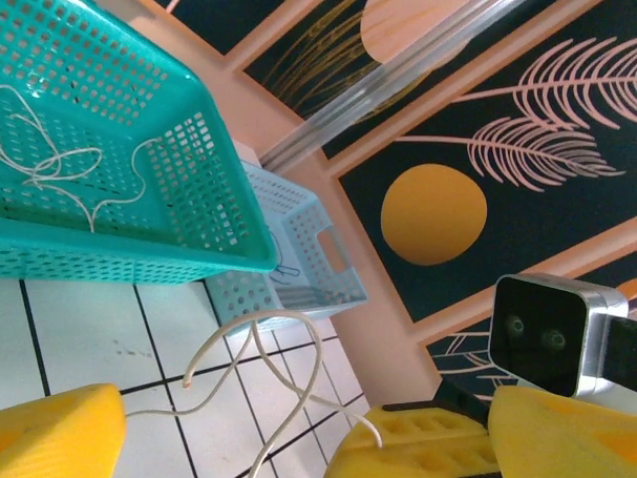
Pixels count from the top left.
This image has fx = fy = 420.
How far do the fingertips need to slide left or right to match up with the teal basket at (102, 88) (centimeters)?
Left: 20.4 centimeters.
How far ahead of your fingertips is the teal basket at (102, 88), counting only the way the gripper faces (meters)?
0.380 meters.
